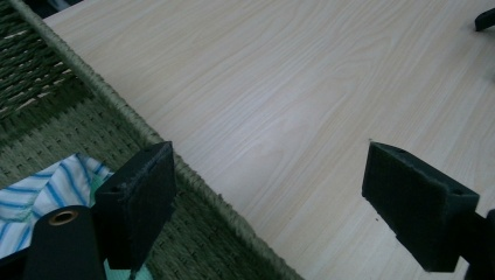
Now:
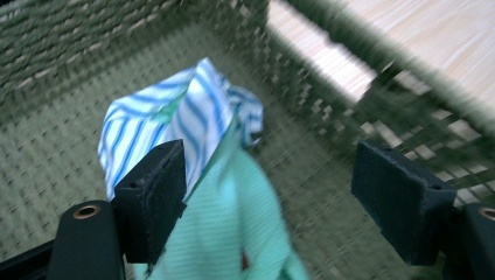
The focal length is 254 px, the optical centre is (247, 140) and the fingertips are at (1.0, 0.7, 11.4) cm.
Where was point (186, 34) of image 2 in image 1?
[79, 110]
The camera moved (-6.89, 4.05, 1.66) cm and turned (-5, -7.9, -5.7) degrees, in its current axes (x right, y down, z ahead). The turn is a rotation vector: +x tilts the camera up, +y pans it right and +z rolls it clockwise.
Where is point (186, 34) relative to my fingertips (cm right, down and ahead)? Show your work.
Match in image 1: (79, 110)
Lens distortion: small
Without the rotation = (79, 110) rotated by (5, 7.9, 5.7) degrees = (128, 76)
Parallax in x = 128 − 186 = -58 px
Pixels from centre = 128 − 247 = -119 px
Depth = (focal length × move right − pixels from centre × move ahead) ÷ parallax = (254 × (-6.89) − (-119) × 1.66) ÷ (-58) = (-1750.06 − (-197.54)) ÷ (-58) = -1552.52 ÷ (-58) = 26.8 cm
Right of the camera = (x − centre x) × depth ÷ focal length = (186 − 247) × 26.8 ÷ 254 = -6.4 cm
Down from the camera = (y − centre y) × depth ÷ focal length = (34 − 140) × 26.8 ÷ 254 = -11.2 cm
Offset = (right, down, depth) − fingertips = (-6.4, -11.2, 26.8) − (1.0, 0.7, 11.4) = (-7.4, -11.9, 15.4) cm
Between the fingers? no
